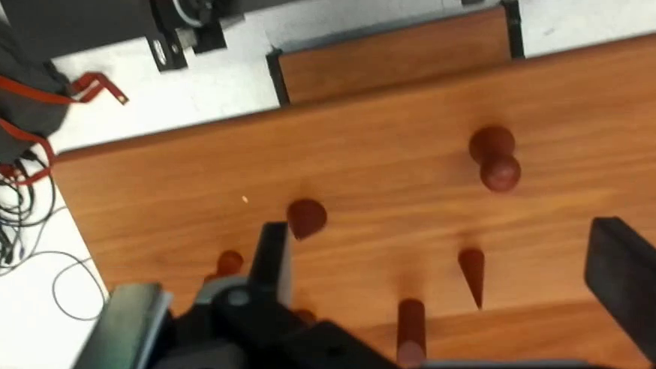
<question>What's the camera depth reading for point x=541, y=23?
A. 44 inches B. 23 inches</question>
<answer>A</answer>
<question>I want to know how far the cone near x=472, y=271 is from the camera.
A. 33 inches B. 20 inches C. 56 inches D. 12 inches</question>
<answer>B</answer>
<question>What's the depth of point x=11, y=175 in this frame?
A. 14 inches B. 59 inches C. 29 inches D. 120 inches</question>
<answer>B</answer>
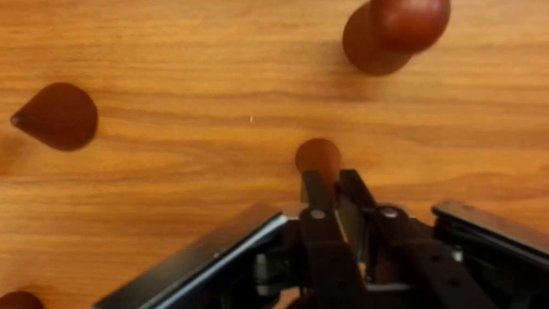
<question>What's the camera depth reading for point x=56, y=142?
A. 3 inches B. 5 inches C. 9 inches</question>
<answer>C</answer>
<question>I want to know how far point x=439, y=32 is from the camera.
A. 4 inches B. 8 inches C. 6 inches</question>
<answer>C</answer>
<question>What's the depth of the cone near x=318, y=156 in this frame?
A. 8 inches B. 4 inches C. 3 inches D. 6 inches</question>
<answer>A</answer>
